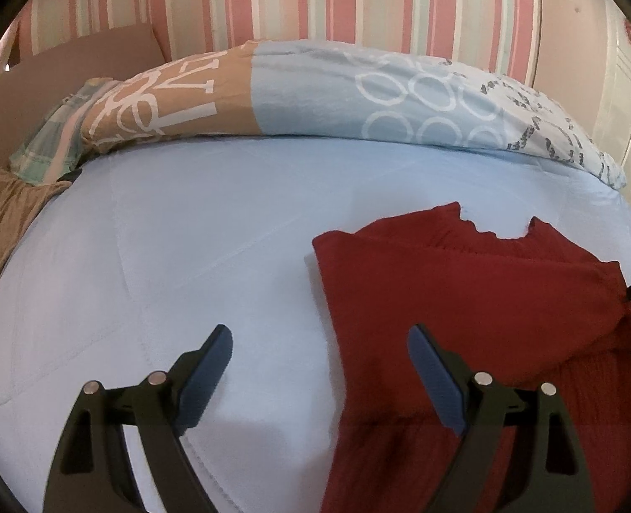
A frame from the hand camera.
**In terms of depth, which comes first from the camera: the spot at <240, 226> or the spot at <320, 243>?**
the spot at <320, 243>

**Work out how far the spot at <482, 395> is from the camera's viewpoint.**
2.4 inches

**Tell me how far into the scene the spot at <415, 96> sits, measured from the camera.**
14.6 inches

**Compare the spot at <241, 323> with the spot at <195, 358>: which one is closer to the camera?**
the spot at <195, 358>

**How far is the spot at <195, 358> from the spot at <482, 395>?**
3.9 inches

**Estimate how far from the lens the spot at <161, 319> is.**
7.6 inches

